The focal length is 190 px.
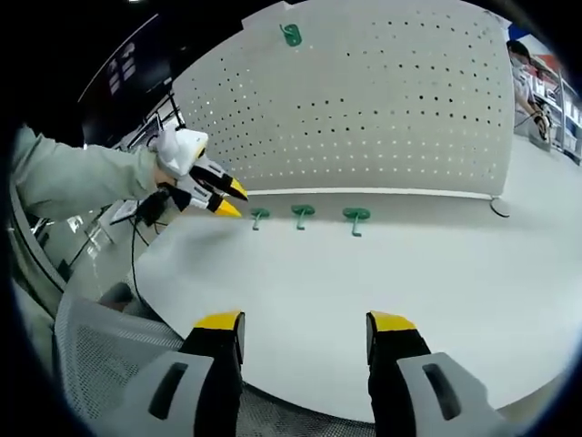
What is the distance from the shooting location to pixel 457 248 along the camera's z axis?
201mm

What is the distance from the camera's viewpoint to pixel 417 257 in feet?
0.710

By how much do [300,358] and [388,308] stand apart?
0.107 m

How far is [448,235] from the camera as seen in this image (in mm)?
223

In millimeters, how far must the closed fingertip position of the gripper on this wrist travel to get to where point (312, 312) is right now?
86

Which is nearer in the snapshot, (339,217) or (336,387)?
(336,387)

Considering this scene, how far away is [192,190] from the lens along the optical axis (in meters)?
0.277

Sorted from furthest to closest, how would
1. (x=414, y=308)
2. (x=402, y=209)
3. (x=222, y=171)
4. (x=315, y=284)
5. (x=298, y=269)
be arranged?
(x=222, y=171) > (x=402, y=209) > (x=298, y=269) > (x=315, y=284) > (x=414, y=308)

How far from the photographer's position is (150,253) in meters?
0.396

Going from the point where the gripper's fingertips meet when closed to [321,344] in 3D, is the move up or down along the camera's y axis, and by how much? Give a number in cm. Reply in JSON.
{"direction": "down", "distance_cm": 6.8}

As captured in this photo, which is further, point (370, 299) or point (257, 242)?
point (257, 242)

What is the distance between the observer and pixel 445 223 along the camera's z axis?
0.792ft

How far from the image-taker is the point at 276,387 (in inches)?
5.45

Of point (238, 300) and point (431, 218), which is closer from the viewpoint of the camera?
point (238, 300)

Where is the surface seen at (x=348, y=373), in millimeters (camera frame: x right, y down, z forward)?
(44, 141, 137)

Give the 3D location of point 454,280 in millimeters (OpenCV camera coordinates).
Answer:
(183, 68, 171)

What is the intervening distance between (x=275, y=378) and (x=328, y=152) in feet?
1.141

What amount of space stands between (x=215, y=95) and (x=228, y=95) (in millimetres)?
37

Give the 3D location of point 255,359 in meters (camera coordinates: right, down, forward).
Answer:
(-0.050, 0.147, 0.167)

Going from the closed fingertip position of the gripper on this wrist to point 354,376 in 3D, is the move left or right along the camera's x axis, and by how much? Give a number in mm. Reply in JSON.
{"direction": "right", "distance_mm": 37}

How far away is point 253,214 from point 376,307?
29.1cm

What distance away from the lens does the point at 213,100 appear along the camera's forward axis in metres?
0.324

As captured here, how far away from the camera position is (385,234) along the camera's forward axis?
26.3 cm

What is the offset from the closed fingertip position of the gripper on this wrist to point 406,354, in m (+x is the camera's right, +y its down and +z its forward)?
(0.032, -0.001, -0.070)

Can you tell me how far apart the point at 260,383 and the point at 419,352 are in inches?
6.60

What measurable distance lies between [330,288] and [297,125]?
0.899 feet

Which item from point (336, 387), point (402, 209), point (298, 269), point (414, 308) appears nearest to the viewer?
point (336, 387)
